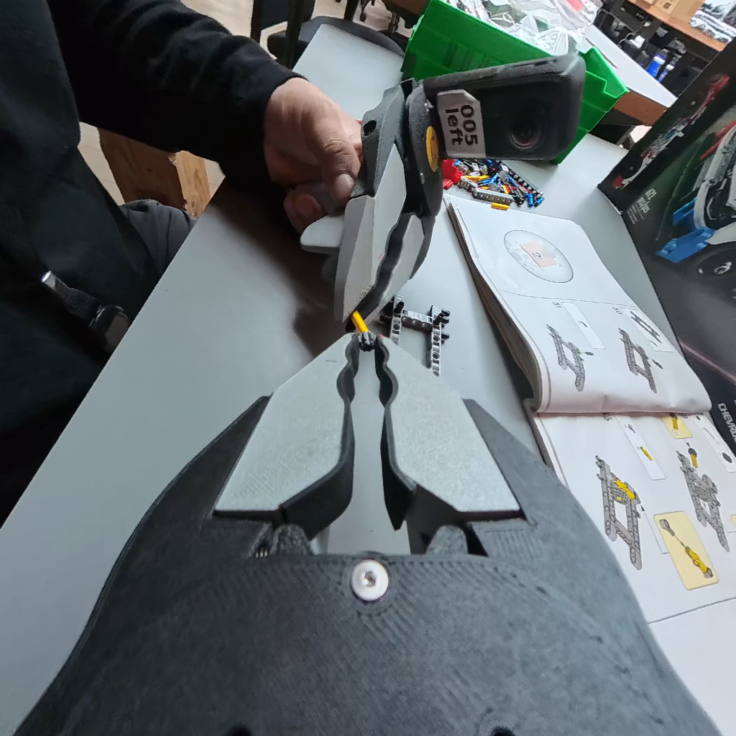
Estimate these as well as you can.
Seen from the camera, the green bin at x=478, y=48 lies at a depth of 40 centimetres.
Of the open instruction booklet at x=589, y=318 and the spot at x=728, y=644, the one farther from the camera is the open instruction booklet at x=589, y=318.
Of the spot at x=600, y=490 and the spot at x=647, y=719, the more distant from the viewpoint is the spot at x=600, y=490.
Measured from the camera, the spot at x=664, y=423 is 26 centimetres away.
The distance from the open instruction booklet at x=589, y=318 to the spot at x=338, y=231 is 25 centimetres.
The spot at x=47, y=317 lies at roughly 17 centimetres from the camera.
